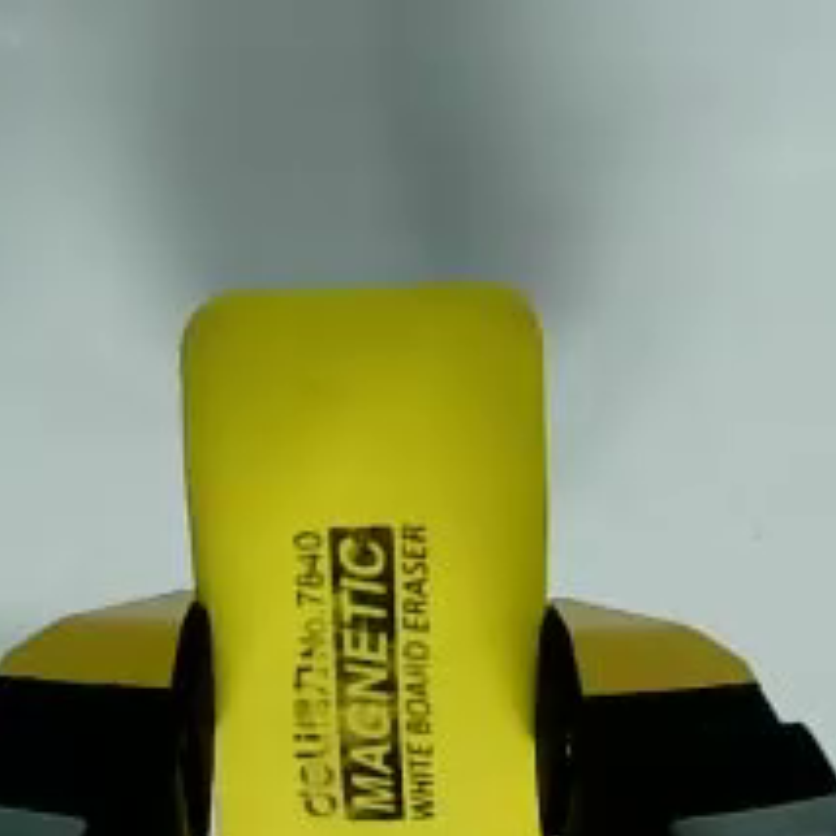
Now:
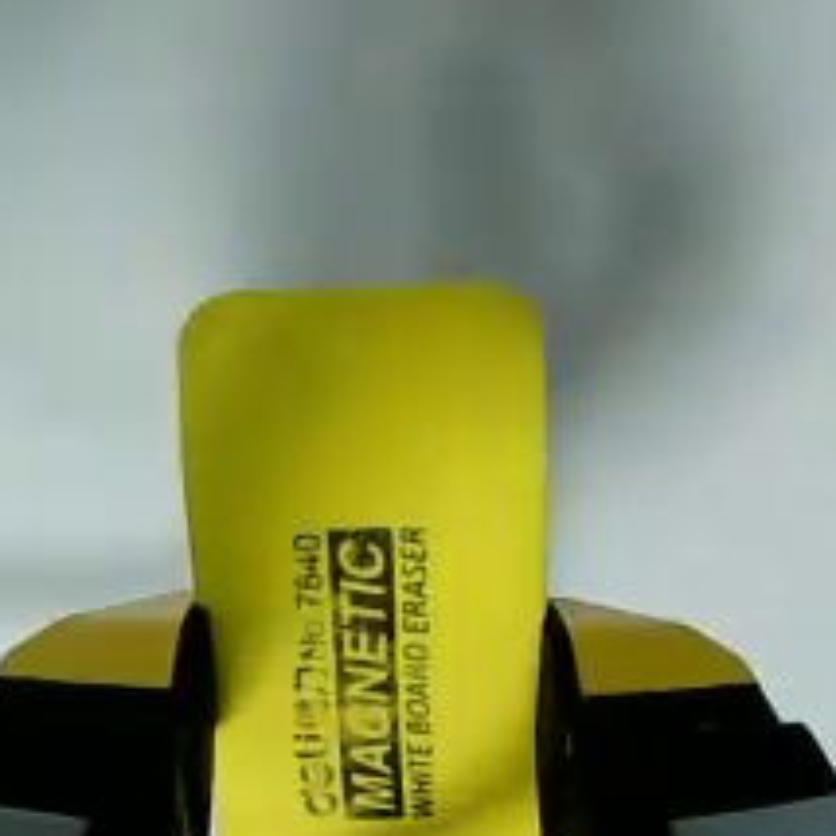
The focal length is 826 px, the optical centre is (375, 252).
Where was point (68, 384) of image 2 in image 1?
hidden
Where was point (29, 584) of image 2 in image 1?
hidden
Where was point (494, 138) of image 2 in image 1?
[539, 107]
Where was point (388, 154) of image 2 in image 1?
[453, 139]
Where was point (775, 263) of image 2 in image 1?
[789, 161]
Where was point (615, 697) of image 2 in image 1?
on the gripper
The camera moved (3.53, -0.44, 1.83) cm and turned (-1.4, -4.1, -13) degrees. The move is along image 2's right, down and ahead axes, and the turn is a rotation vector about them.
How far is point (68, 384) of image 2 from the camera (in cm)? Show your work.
Same point in image 1: hidden, so can't triangulate
Depth by eye ≈ 17.7 cm
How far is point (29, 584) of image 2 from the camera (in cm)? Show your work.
Same point in image 1: hidden, so can't triangulate
Depth by eye ≈ 17.7 cm
